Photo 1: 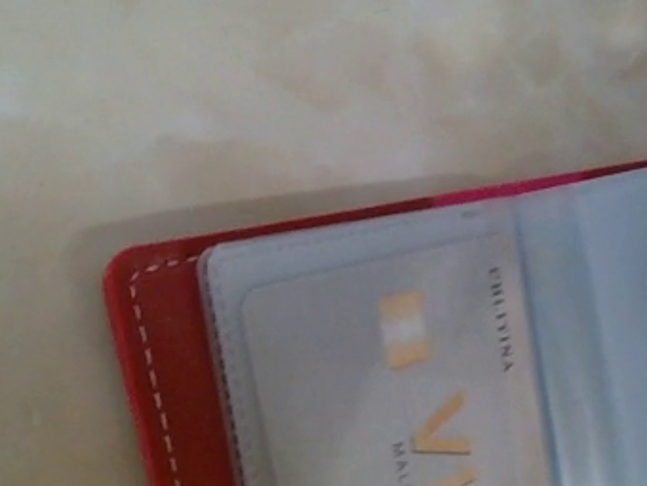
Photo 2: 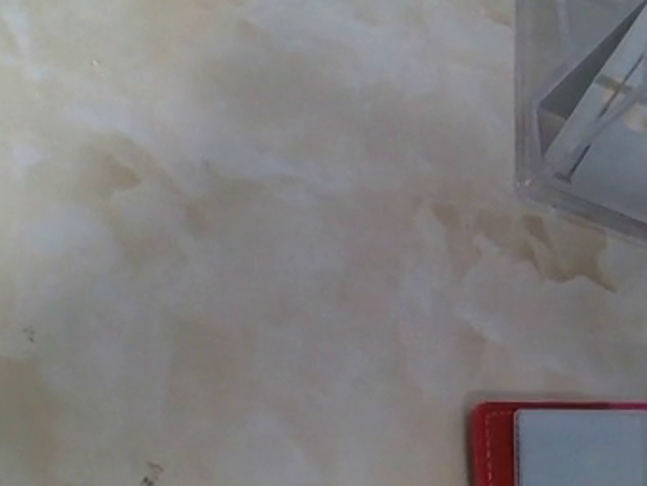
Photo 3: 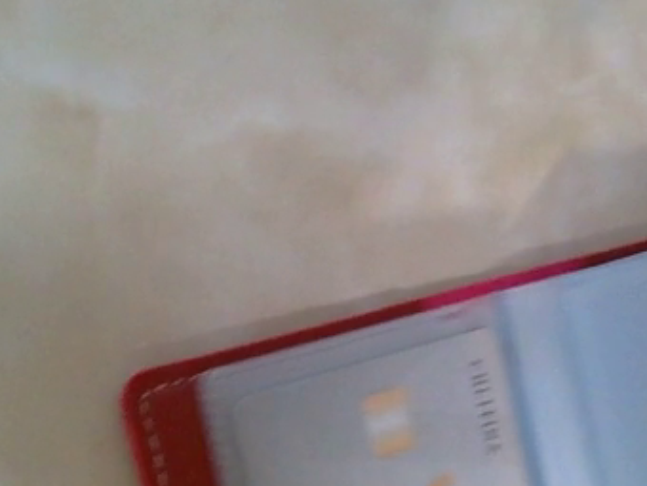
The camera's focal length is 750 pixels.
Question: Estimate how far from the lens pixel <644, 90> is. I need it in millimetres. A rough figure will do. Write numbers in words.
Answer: one hundred eighty-four millimetres

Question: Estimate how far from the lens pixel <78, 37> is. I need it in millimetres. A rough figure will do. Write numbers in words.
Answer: one hundred twenty-six millimetres

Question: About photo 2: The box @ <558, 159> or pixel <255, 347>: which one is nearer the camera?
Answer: pixel <255, 347>

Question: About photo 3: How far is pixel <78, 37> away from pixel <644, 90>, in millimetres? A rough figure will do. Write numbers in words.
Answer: one hundred thirty-one millimetres

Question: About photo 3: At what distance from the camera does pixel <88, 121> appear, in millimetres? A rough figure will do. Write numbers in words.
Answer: one hundred twenty-four millimetres

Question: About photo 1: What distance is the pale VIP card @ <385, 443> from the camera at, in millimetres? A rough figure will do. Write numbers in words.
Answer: one hundred twelve millimetres

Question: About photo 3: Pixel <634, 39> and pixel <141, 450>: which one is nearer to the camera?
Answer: pixel <141, 450>

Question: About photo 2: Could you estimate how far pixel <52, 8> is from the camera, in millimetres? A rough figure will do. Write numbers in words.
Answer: one hundred seventy-three millimetres

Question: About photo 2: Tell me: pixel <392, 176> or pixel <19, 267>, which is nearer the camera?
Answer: pixel <19, 267>

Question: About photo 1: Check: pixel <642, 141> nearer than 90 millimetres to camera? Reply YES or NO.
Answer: NO

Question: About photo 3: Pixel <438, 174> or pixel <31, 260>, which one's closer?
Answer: pixel <31, 260>

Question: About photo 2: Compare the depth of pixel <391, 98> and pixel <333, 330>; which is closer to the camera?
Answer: pixel <333, 330>

